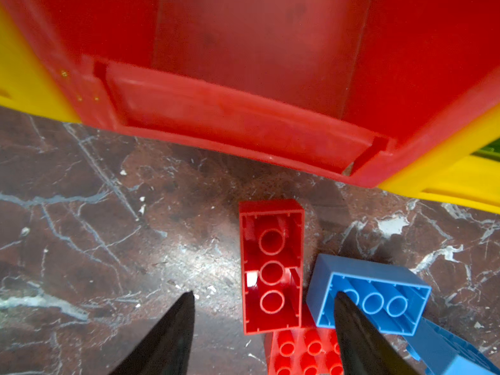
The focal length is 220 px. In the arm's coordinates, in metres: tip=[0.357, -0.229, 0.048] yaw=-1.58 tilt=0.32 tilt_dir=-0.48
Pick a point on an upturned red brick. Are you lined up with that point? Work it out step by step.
Upturned red brick: pixel (271, 267)
Spot straight below the gripper: (255, 277)
Error right in the picture ≈ 0.009 m
Error up in the picture ≈ 0.005 m
Picture right, in the arm's axes = (cos(yaw), sin(yaw)) = (cos(-1.58), sin(-1.58)) = (-0.009, -1.000)
Picture up, in the arm's axes = (-sin(yaw), cos(yaw)) = (1.000, -0.009)
Move = error right × picture right + error up × picture up = 0.009 × (-0.009, -1.000) + 0.005 × (1.000, -0.009) = (0.005, -0.009) m
Goal = tip + move = (0.357, -0.229) + (0.005, -0.009) = (0.362, -0.238) m
Distance to move = √(0.005² + (-0.009)²) = 0.010 m
Lined up (within 0.02 m)? 0.010 < 0.02, so yes
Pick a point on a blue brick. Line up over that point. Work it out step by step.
Blue brick: pixel (372, 291)
Spot straight below the gripper: (255, 277)
Error right in the picture ≈ 0.066 m
Error up in the picture ≈ -0.011 m
Picture right, in the arm's axes = (cos(yaw), sin(yaw)) = (cos(-1.58), sin(-1.58)) = (-0.009, -1.000)
Picture up, in the arm's axes = (-sin(yaw), cos(yaw)) = (1.000, -0.009)
Move = error right × picture right + error up × picture up = 0.066 × (-0.009, -1.000) + (-0.011) × (1.000, -0.009) = (-0.012, -0.066) m
Goal = tip + move = (0.357, -0.229) + (-0.012, -0.066) = (0.345, -0.295) m
Distance to move = √((-0.012)² + (-0.066)²) = 0.067 m
Lined up before moving (within 0.02 m)? 0.067 ≥ 0.02, so no
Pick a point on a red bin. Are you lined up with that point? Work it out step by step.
Red bin: pixel (240, 114)
Spot straight below the gripper: (255, 277)
Error right in the picture ≈ -0.008 m
Error up in the picture ≈ 0.075 m
Picture right, in the arm's axes = (cos(yaw), sin(yaw)) = (cos(-1.58), sin(-1.58)) = (-0.009, -1.000)
Picture up, in the arm's axes = (-sin(yaw), cos(yaw)) = (1.000, -0.009)
Move = error right × picture right + error up × picture up = -0.008 × (-0.009, -1.000) + 0.075 × (1.000, -0.009) = (0.075, 0.007) m
Goal = tip + move = (0.357, -0.229) + (0.075, 0.007) = (0.432, -0.222) m
Distance to move = √(0.075² + 0.007²) = 0.075 m
Lined up (within 0.02 m)? 0.075 ≥ 0.02, so no
